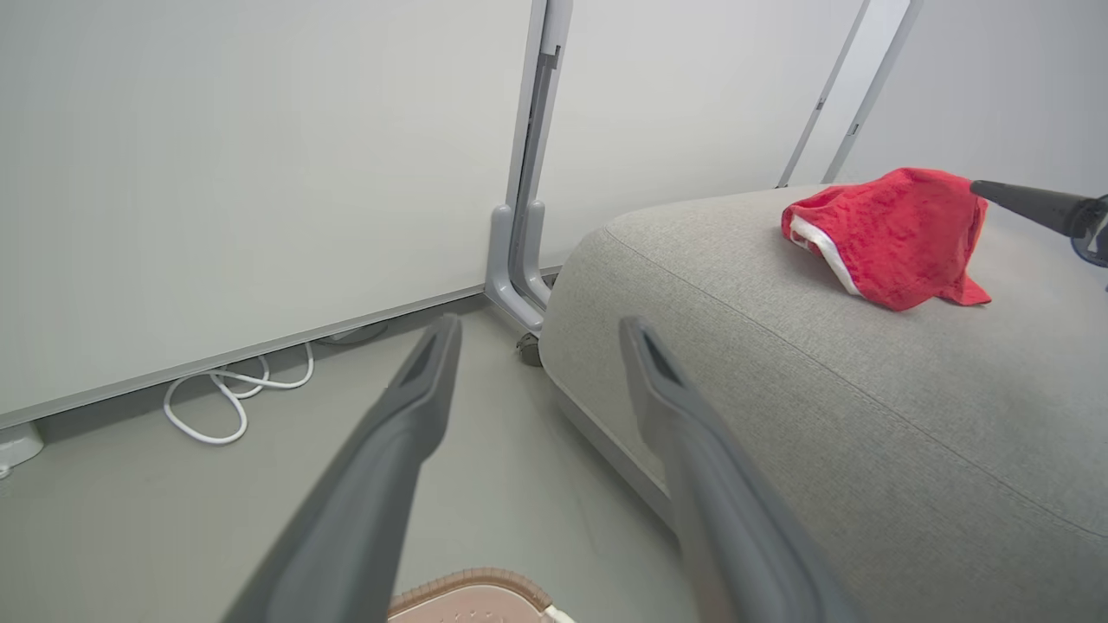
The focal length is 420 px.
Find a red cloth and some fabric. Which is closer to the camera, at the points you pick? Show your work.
Red cloth: pixel (902, 221), depth ~ 37.8 cm
Fabric: pixel (917, 420), depth ~ 30.0 cm
Comparison: 30.0 < 37.8
Closer: fabric
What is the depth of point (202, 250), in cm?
49.1
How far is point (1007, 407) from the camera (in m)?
0.299
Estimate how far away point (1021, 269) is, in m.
0.557
